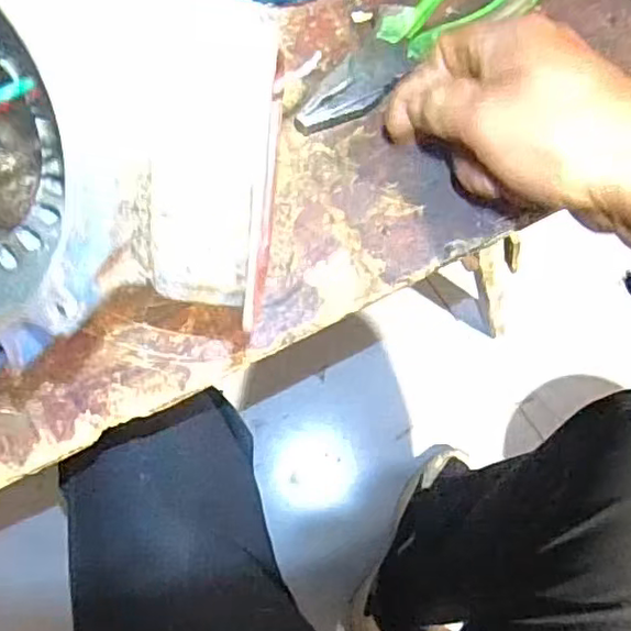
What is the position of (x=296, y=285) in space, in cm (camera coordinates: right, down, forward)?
(-1.1, -1.6, 37.9)

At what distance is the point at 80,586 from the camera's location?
0.515 m

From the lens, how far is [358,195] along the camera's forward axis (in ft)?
1.278

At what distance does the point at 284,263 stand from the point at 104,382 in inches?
4.59

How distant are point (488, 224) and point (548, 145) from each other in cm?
10.4

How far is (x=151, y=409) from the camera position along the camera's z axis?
1.204 feet

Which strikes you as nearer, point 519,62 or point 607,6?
point 519,62

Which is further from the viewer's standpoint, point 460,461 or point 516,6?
point 460,461

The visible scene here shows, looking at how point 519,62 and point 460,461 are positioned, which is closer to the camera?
point 519,62

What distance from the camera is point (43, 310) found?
22.1cm

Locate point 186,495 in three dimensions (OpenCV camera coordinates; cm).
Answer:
(-9.8, 13.7, 50.9)

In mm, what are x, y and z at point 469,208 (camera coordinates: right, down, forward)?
(86, -59, 387)

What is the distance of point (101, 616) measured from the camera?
1.615 feet

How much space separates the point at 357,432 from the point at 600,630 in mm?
523

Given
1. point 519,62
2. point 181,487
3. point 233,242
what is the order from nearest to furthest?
point 233,242 < point 519,62 < point 181,487

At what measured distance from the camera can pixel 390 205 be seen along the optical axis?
15.29 inches

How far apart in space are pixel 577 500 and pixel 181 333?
34.4 cm

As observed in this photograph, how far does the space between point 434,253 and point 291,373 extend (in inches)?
24.22

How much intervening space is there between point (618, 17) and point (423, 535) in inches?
21.45

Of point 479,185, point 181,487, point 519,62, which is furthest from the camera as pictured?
point 181,487

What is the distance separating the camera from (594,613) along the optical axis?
0.468 m

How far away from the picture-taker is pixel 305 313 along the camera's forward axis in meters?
0.375

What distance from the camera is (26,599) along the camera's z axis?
0.910 m
